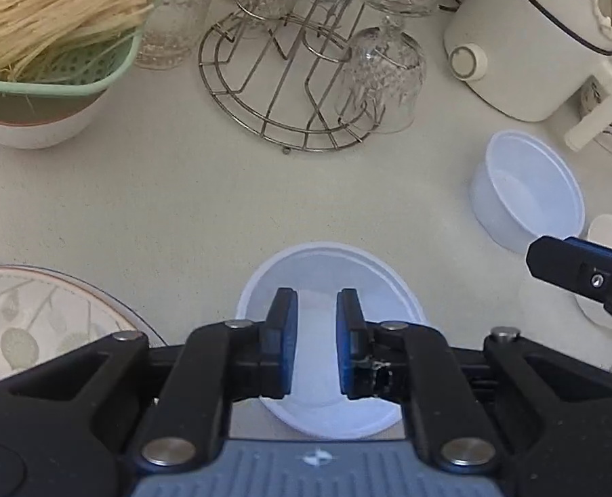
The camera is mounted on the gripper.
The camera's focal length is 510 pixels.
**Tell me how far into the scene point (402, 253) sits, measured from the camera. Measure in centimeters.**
Approximately 38.8 cm

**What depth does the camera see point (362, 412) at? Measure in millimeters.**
Approximately 304 mm

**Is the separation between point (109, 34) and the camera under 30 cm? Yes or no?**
Yes

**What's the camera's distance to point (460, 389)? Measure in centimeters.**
Approximately 7.9 cm

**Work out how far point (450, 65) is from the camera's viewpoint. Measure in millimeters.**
Approximately 500 mm

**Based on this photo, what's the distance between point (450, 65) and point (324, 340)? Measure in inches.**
Approximately 13.3 in

